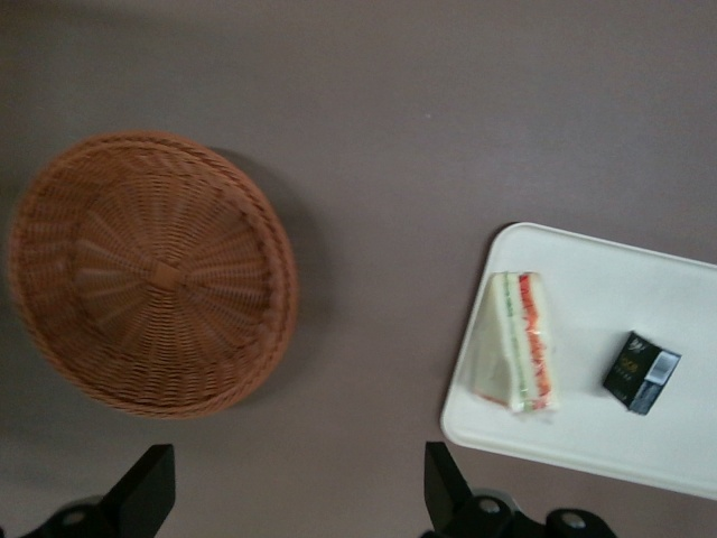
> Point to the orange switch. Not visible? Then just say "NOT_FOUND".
NOT_FOUND
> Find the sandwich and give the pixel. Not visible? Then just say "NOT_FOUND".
x=519, y=356
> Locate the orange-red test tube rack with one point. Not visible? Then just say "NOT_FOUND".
NOT_FOUND
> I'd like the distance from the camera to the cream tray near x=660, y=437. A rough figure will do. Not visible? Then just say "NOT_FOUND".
497 millimeters.
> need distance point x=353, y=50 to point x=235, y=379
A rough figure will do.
353 millimeters.
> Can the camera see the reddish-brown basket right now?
Yes.
